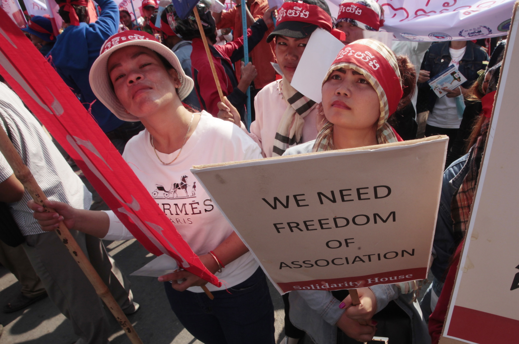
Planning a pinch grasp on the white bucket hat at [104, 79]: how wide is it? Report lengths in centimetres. About 24.6 centimetres across.
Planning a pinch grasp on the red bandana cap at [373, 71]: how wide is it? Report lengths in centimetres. About 19.2 centimetres across.
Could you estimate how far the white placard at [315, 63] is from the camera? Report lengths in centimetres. Looks like 115.0 centimetres.
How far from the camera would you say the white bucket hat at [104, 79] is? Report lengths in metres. Approximately 1.042 metres.
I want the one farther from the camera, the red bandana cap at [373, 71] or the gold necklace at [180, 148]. That's the gold necklace.
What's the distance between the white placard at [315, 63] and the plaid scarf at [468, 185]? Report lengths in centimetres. Somewhere around 55.3 centimetres.
